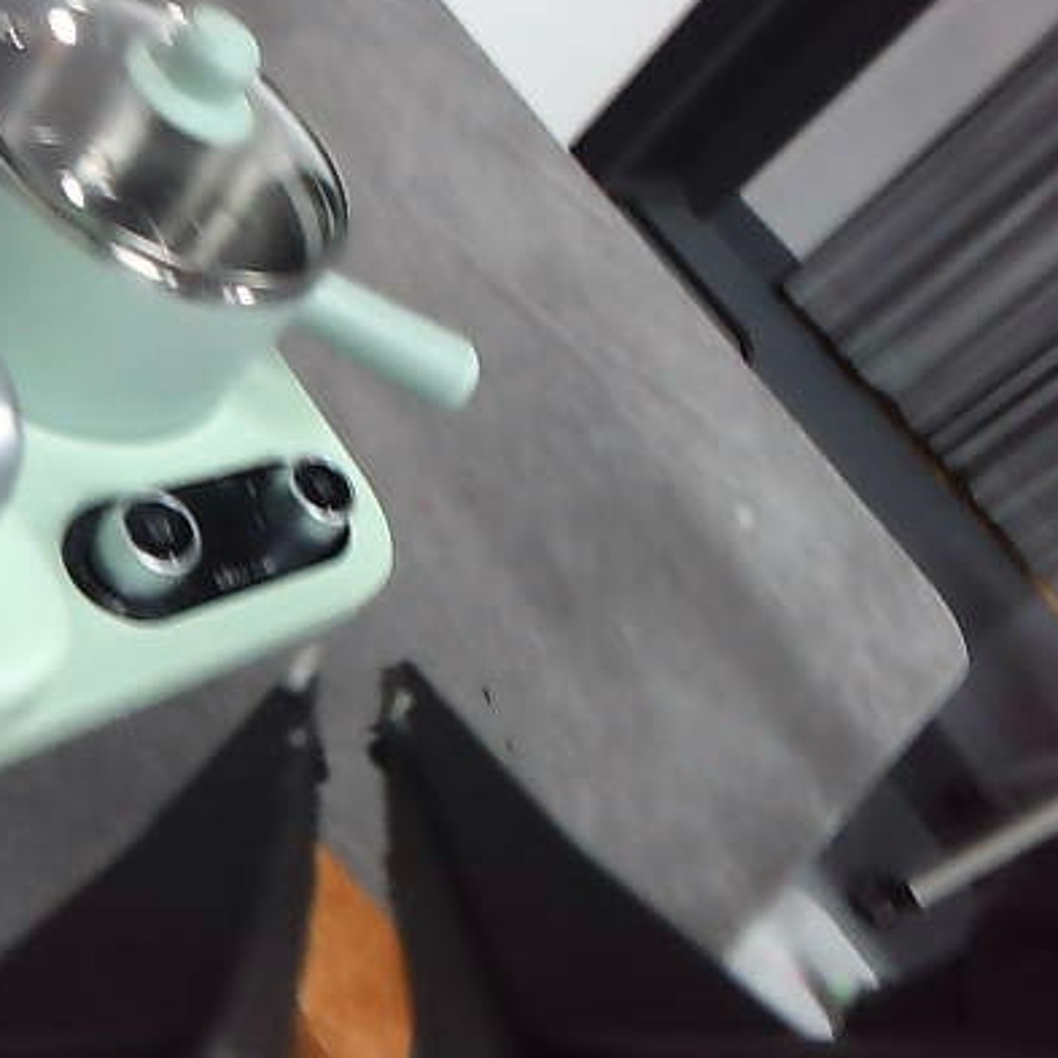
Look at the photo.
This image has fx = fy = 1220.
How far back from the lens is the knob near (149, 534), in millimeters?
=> 407 millimeters.
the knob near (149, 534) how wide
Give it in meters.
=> 0.04 meters.
